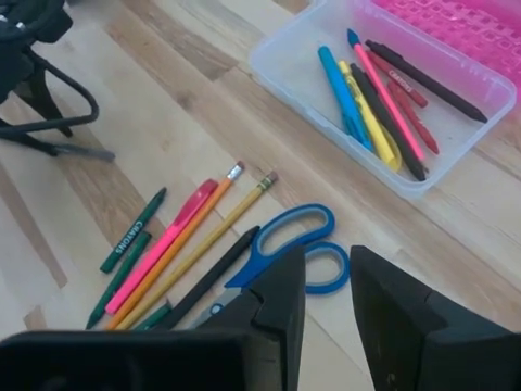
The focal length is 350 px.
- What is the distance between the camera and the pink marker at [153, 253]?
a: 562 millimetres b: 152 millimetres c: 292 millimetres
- c
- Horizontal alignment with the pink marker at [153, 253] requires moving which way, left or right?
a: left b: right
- a
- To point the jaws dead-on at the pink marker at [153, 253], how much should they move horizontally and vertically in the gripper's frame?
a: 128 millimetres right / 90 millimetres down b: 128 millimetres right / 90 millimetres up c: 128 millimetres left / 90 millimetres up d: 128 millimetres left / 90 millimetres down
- d
